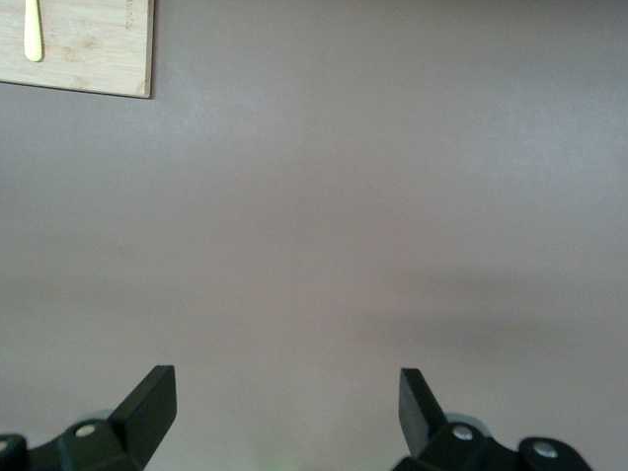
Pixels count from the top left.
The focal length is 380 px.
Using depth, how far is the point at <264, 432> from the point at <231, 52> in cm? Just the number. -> 61.6
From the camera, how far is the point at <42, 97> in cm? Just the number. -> 57.0
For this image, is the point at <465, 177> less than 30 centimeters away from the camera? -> No
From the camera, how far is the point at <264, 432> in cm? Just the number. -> 65.7
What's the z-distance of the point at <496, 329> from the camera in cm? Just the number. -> 60.6
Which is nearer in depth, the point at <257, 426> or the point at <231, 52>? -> point at <231, 52>
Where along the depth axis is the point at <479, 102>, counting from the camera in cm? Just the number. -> 54.8
